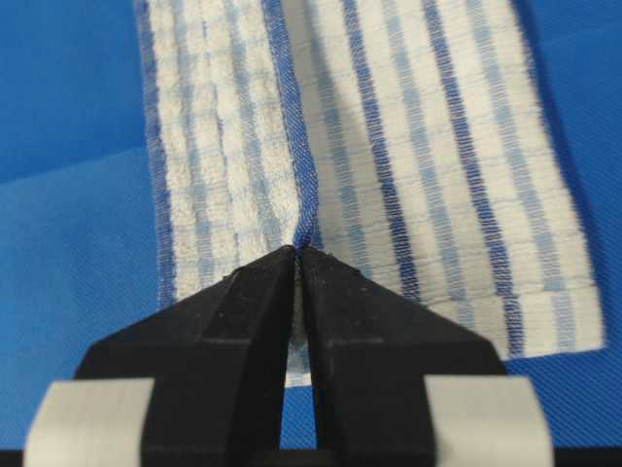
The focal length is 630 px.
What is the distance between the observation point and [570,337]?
180mm

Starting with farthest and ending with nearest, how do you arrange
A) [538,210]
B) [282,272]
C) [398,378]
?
[538,210] > [282,272] > [398,378]

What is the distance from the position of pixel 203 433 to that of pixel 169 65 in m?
0.178

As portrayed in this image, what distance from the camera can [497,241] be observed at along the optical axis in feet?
0.619

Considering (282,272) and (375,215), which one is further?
(375,215)

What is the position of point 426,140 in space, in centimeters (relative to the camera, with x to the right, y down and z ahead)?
(3.8, -3.2, 20.0)

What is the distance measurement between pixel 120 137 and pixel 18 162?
4.3 cm

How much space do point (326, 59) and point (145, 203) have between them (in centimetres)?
8.0

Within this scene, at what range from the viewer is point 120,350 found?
3.22 inches

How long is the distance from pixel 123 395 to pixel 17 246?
0.182 meters

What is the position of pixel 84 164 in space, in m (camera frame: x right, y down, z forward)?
(-0.082, -0.028, 0.232)

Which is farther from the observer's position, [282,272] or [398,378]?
[282,272]

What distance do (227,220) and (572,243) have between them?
0.106m

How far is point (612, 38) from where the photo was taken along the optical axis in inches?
7.71

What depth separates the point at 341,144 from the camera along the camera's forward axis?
0.206 metres

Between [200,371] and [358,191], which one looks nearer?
[200,371]

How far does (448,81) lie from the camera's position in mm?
202

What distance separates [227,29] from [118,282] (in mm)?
96

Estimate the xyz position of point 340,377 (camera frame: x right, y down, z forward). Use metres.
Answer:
(0.004, 0.018, 0.083)

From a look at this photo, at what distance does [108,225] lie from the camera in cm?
22.4

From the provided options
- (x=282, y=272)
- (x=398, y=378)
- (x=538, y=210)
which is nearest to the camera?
(x=398, y=378)

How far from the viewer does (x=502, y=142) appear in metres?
0.194

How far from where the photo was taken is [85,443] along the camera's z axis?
6.6 cm
